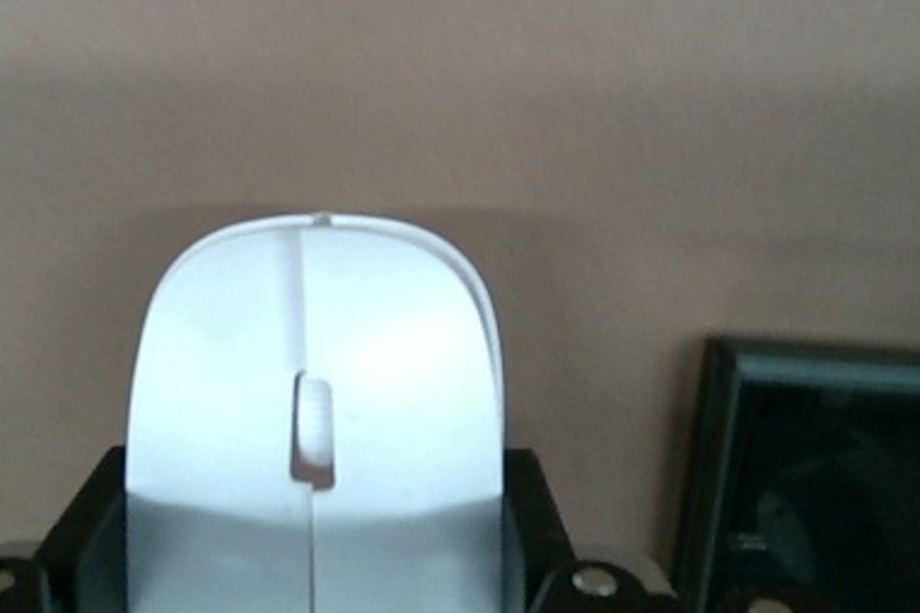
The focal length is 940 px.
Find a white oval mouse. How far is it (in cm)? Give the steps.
Location: (315, 442)
Endpoints: (126, 480), (500, 476)
Apparent span = sqrt((500 - 126)**2 + (480 - 476)**2) = 374 px
Actual span ~ 5.7 cm
Distance from the camera = focal length * actual span / apparent span = 940 * 5.7 / 374 = 14.3 cm
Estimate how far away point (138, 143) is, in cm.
17.5
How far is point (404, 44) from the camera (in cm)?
17.2
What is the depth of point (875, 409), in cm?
16.6
